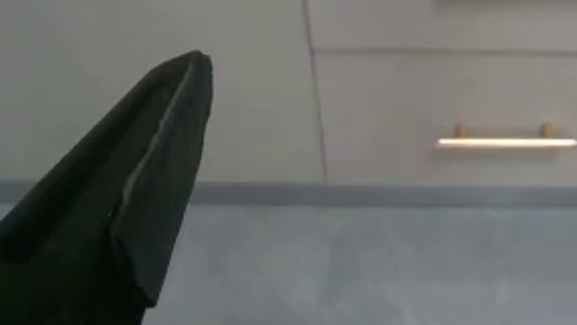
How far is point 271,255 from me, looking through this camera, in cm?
83.3
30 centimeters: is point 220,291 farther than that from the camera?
Yep.
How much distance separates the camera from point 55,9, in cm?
66.7
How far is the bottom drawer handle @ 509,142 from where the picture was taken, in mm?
737
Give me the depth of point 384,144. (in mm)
776
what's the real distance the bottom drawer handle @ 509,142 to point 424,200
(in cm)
15.3
